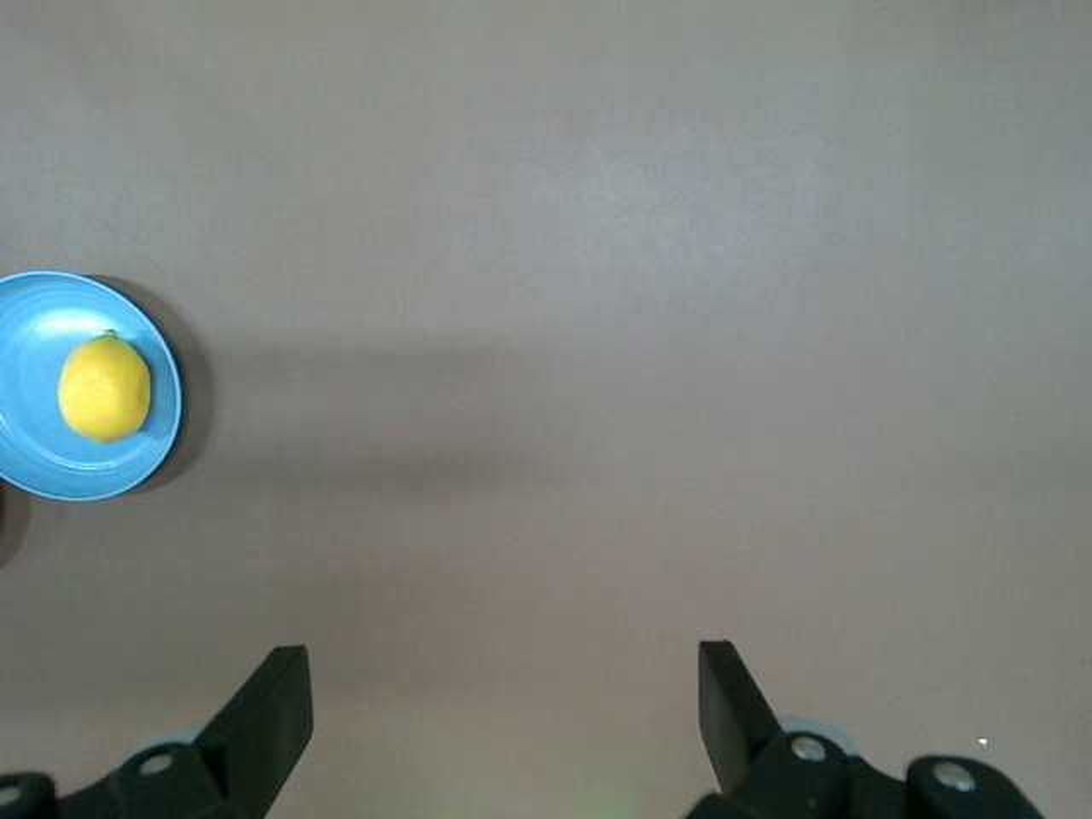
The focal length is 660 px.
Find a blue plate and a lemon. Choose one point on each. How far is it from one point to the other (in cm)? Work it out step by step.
Blue plate: at (52, 311), depth ≈ 56.4 cm
Lemon: at (104, 391), depth ≈ 52.6 cm
Gap across the image ≈ 10.1 cm
Depth gap = 56.4 − 52.6 = 3.8 cm
Total distance = √(gap across the image² + depth gap²) = √(10.1² + 3.8²) = 10.8 cm
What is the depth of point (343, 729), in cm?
65.4
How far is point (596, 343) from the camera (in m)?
0.579
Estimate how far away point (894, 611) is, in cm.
63.3
